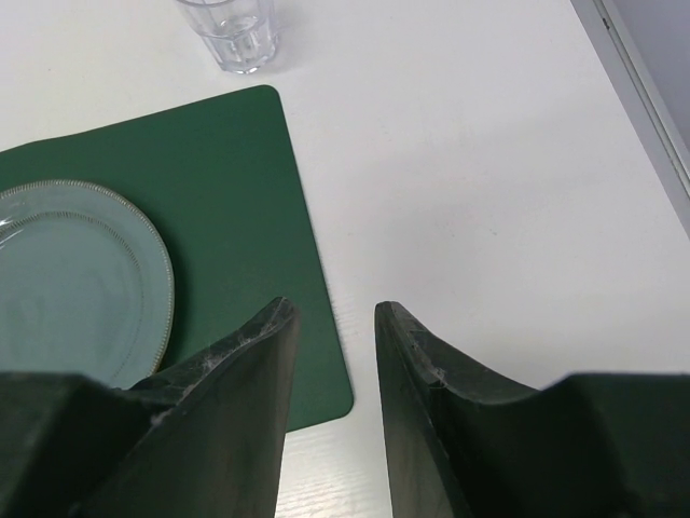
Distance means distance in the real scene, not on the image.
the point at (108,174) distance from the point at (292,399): 25.5cm
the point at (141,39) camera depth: 41.1cm
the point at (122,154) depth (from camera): 37.8cm
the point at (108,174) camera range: 37.4cm
